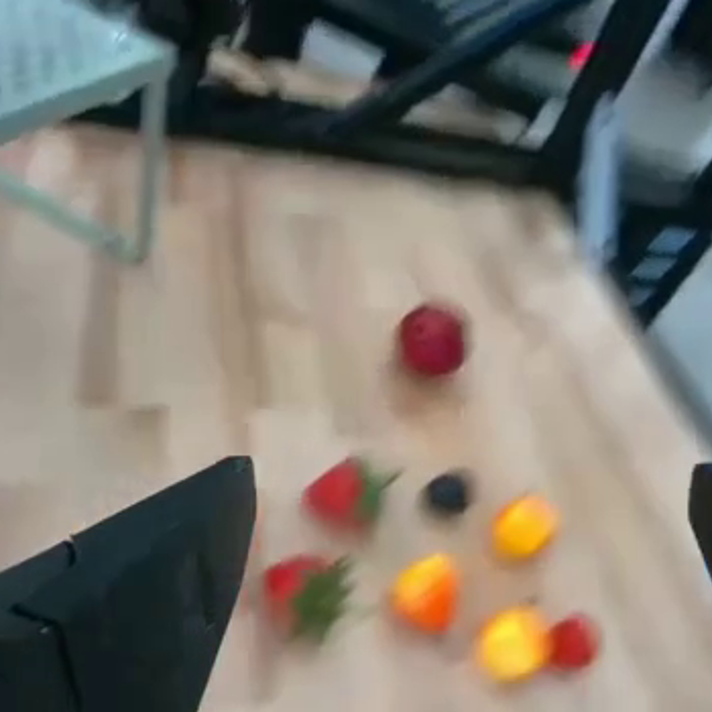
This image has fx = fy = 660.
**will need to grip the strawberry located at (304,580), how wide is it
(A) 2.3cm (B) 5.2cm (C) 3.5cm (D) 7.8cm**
(C) 3.5cm

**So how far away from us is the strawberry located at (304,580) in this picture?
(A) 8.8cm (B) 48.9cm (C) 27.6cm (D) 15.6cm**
(C) 27.6cm

